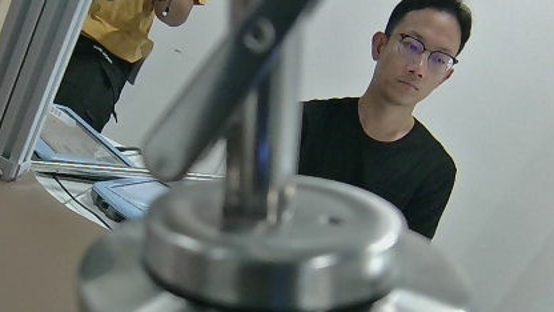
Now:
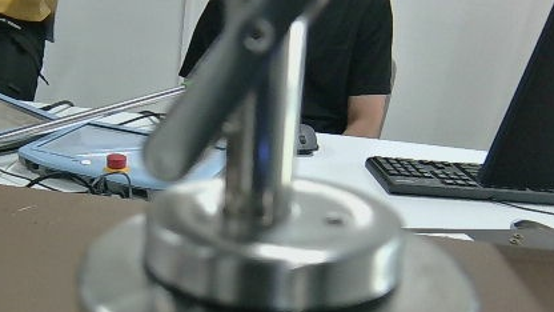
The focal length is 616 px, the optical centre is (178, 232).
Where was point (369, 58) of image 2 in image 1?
[422, 213]
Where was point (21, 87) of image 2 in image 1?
[95, 117]
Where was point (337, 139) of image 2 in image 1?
hidden
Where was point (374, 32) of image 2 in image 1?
[434, 192]
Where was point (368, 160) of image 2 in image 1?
out of view
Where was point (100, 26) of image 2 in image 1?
[172, 82]
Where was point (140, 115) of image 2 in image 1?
hidden
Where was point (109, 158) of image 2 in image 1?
hidden
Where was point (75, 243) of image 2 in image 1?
out of view
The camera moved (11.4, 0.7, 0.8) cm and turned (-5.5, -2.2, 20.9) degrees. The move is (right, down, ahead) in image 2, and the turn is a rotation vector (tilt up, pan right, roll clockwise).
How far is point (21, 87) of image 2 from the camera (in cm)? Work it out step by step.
Same point in image 1: (95, 117)
Lens distortion: small
With the camera's turn undone = (95, 117) rotated by (5.5, 2.2, -20.9) degrees = (70, 91)
Parallax in x = 70 - 21 = 49 px
Pixels from centre = 70 - 178 = -108 px
Depth = (focal length × move right - pixels from centre × move ahead) / parallax = (616 × 11.4 - (-108) × 0.8) / 49 = (7022.4 - (-86.4)) / 49 = 7108.8 / 49 = 145.1 cm
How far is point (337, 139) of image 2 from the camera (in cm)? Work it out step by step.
Same point in image 1: hidden, so can't triangulate
Depth ≈ 121.3 cm
